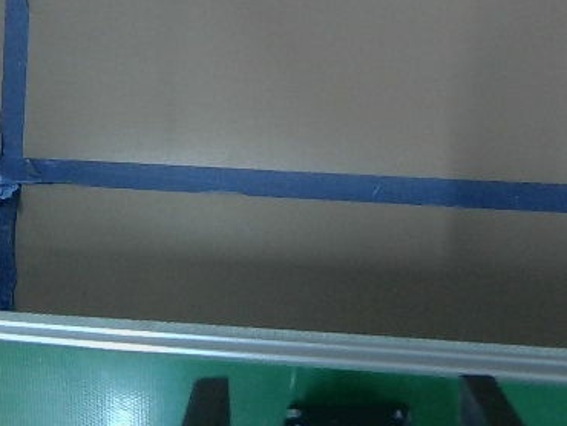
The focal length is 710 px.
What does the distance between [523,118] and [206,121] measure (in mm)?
115

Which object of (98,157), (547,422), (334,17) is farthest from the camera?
(98,157)

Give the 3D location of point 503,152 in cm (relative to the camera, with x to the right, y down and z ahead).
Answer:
(7.8, -2.1, 25.1)

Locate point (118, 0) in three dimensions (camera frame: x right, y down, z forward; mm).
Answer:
(-63, -81, 269)

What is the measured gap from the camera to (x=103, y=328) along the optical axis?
21.8 cm

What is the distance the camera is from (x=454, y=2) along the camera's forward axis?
0.248m

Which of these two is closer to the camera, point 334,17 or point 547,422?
point 547,422

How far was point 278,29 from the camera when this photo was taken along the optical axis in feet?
0.852

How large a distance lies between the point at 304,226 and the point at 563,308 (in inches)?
3.77

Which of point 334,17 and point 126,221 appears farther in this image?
point 126,221

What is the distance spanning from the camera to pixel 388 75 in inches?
10.03

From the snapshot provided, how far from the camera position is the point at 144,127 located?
0.272 metres

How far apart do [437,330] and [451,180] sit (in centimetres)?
5.5

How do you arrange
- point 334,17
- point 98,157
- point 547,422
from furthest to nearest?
point 98,157 > point 334,17 > point 547,422

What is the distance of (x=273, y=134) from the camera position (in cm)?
26.4

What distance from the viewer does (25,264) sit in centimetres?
28.6

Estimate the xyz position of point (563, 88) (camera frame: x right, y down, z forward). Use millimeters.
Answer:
(97, -43, 245)

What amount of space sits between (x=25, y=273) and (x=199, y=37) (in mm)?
116

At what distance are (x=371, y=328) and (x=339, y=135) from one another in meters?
0.072

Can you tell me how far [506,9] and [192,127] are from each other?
122 millimetres

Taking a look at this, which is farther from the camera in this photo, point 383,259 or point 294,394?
point 383,259

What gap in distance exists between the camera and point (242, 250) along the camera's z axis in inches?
10.65

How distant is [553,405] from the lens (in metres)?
0.189
